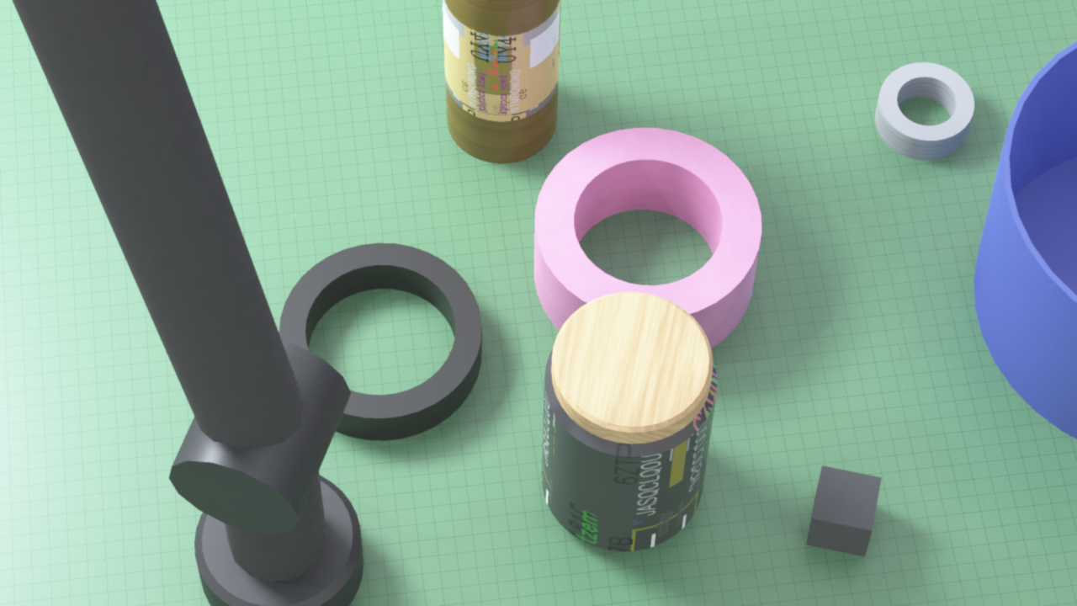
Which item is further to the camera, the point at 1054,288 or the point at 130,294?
the point at 130,294

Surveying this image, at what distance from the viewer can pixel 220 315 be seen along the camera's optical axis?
3.569ft

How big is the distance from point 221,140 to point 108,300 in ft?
0.372

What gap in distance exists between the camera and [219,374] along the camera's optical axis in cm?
112.1

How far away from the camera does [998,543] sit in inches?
52.73

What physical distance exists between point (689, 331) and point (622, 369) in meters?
0.037

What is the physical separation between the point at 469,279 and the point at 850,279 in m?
0.199

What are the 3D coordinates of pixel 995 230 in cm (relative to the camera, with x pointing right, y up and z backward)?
(22.6, 3.6, -133.9)

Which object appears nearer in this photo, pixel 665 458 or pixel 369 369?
pixel 665 458

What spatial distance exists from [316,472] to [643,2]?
0.423 meters

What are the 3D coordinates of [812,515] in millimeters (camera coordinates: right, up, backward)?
(133, -103, -1316)

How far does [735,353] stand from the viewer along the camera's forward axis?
139.2cm

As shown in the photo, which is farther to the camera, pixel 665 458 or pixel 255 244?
pixel 255 244

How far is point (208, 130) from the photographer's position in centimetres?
145.9

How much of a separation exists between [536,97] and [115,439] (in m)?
0.279

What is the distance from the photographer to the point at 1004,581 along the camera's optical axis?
132.9 cm

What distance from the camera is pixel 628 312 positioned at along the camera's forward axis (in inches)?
49.49

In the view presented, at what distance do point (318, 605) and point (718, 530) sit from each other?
20.4cm

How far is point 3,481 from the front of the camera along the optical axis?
1.350 meters

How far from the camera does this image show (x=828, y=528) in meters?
1.317

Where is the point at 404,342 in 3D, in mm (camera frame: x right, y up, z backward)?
(-69, -21, -1393)
